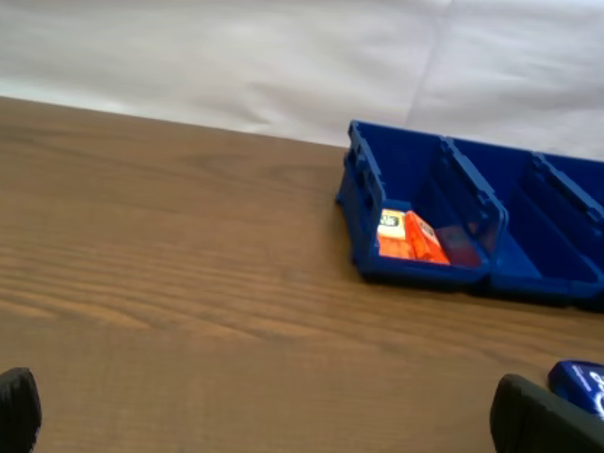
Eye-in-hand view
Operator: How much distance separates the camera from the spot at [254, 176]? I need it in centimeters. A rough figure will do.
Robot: 51 cm, roughly.
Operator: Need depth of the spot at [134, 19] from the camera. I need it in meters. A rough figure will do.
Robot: Estimated at 0.51 m.
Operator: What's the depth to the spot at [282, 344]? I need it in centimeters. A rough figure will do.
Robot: 32 cm from the camera.
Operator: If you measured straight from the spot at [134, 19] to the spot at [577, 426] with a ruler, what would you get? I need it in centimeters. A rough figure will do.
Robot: Estimated: 56 cm.
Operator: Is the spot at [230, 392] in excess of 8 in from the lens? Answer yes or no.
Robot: Yes.
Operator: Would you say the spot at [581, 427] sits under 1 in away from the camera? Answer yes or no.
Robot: No.
